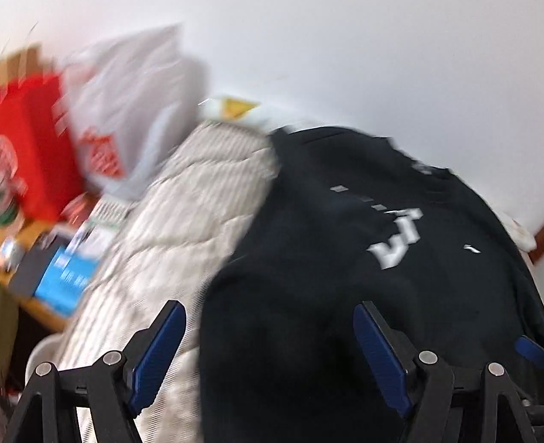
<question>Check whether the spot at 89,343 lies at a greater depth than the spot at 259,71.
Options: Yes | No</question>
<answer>No</answer>
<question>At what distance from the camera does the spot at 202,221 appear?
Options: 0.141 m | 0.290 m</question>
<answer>0.290 m</answer>
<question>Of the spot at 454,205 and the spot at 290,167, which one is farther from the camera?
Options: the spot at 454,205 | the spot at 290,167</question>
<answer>the spot at 454,205</answer>
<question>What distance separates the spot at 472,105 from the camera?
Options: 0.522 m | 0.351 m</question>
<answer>0.351 m</answer>
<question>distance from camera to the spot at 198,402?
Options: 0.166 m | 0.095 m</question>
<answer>0.166 m</answer>
